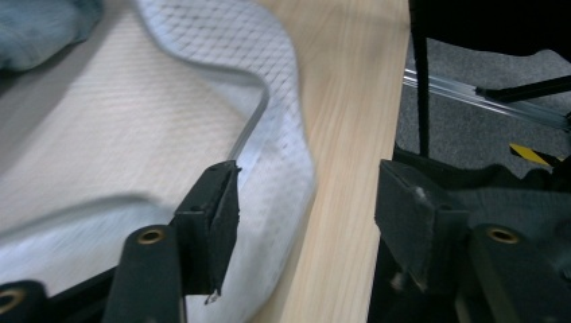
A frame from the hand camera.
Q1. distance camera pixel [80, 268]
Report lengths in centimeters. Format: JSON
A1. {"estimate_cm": 13.6}

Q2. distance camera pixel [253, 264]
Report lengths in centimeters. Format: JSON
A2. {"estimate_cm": 14.3}

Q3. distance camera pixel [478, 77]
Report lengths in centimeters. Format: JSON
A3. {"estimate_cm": 122.8}

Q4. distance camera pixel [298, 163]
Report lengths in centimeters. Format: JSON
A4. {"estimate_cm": 17.3}

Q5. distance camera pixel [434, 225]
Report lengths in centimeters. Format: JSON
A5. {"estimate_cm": 7.0}

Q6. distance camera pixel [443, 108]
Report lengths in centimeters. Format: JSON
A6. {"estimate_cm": 112.8}

